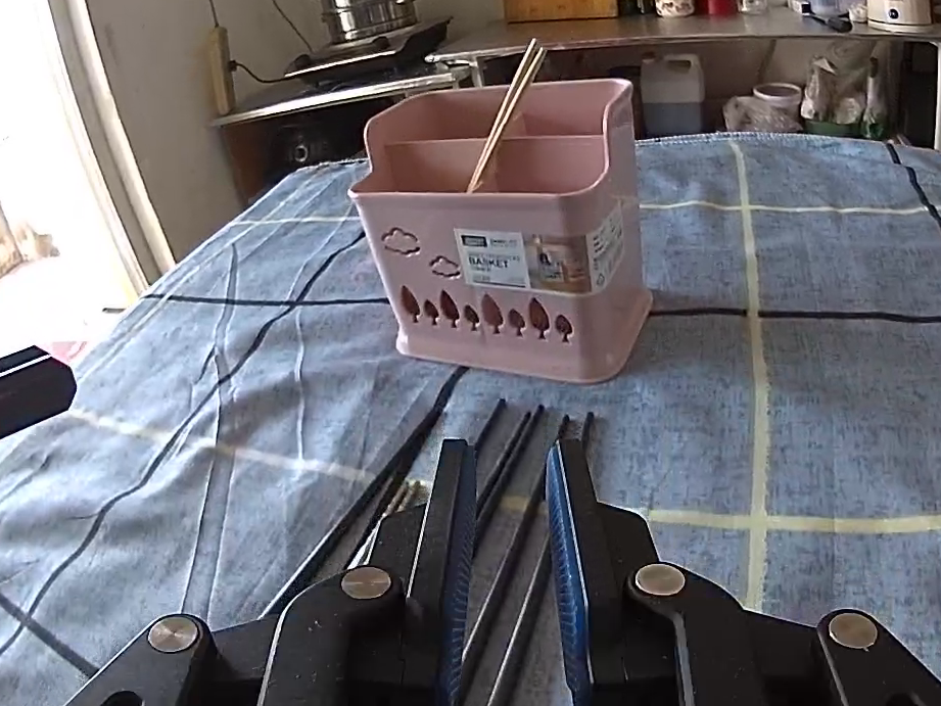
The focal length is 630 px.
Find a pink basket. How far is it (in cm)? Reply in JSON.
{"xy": [518, 274], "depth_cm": 31.9}
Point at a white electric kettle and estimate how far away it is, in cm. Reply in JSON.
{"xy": [904, 1], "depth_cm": 92.2}
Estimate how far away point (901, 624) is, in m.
0.174
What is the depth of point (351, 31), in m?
1.404
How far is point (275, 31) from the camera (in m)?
1.638
